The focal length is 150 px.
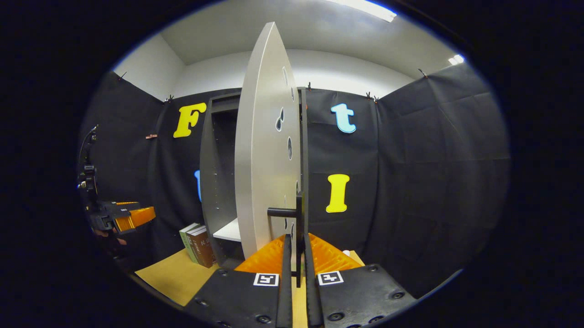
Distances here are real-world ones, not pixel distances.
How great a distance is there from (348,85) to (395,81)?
2.948ft

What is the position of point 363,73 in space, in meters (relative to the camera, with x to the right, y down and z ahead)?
(0.794, -1.197, 1.158)

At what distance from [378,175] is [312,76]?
112.7cm

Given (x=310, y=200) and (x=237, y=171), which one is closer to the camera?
(x=237, y=171)

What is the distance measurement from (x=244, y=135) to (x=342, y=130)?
991 mm

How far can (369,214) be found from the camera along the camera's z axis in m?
1.011

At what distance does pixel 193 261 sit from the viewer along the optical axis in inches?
17.76

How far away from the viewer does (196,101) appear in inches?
31.20

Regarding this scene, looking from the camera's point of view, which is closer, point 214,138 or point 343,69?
point 214,138

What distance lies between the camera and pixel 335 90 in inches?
40.94

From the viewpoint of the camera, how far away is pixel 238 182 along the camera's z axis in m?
0.124

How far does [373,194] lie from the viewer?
1.013m

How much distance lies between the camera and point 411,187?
2.307 ft

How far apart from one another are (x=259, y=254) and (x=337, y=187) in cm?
95.5

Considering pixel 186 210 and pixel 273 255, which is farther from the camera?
pixel 186 210

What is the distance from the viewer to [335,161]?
0.989 metres

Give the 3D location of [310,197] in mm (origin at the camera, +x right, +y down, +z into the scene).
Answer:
(125, 235, 970)
